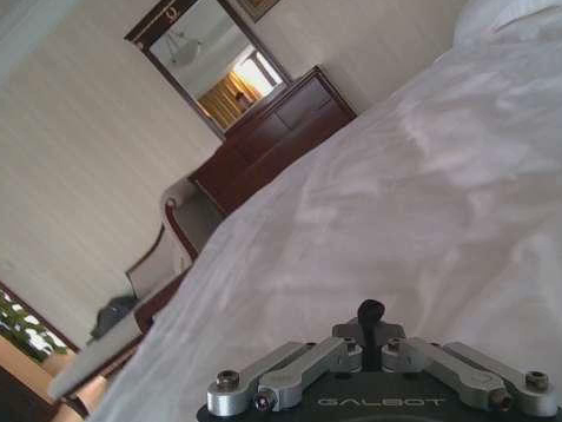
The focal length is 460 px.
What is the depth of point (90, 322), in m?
4.033
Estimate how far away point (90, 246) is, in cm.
381.0
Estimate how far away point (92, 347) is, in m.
3.487
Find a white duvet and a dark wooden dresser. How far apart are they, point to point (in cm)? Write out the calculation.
White duvet: at (528, 204), depth: about 38.0 cm
Dark wooden dresser: at (276, 133), depth: about 306.0 cm
Difference in the image plane: about 84.8 cm
Depth difference = 306.0 - 38.0 = 268.0 cm
Distance = sqrt(difference in the image plane^2 + depth difference^2) = sqrt(84.8^2 + 268.0^2) = 281.1 cm
